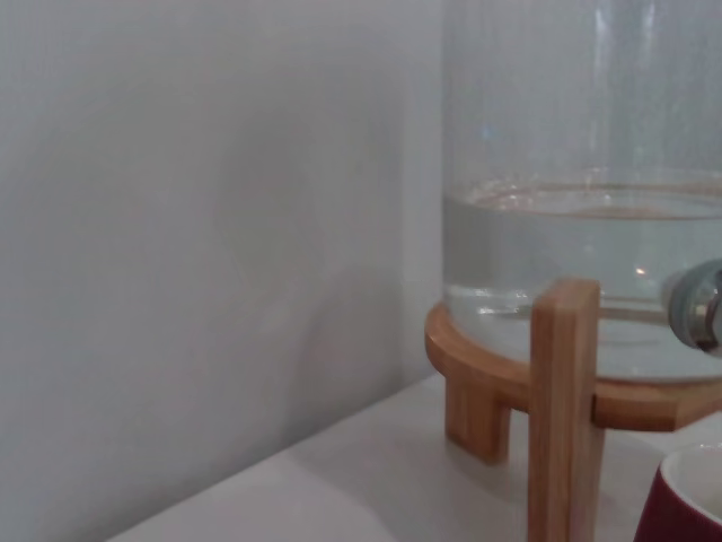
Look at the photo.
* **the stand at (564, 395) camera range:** 0.223 metres
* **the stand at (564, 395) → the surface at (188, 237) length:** 0.204 metres
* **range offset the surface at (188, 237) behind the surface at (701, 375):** 0.101 metres
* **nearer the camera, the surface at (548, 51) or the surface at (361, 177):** the surface at (548, 51)
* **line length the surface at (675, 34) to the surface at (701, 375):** 0.138 metres
